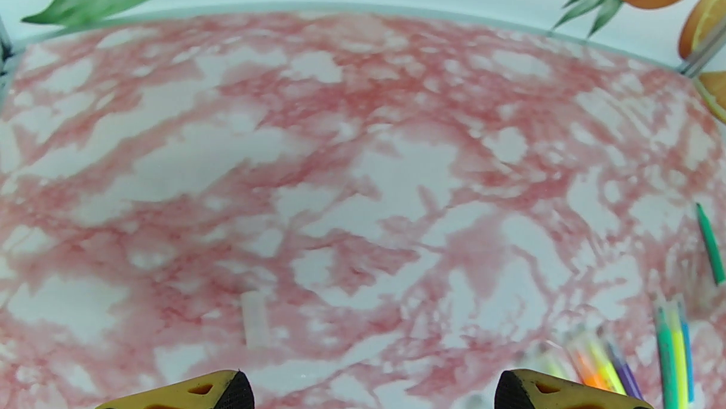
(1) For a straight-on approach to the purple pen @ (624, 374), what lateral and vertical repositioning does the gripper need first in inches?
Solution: Adjust 9.0 in right and 7.1 in down.
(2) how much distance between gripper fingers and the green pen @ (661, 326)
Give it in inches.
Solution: Around 15.0 in, I'd say.
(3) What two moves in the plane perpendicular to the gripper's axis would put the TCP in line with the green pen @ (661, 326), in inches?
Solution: Move the gripper 12.0 in right and 7.0 in down.
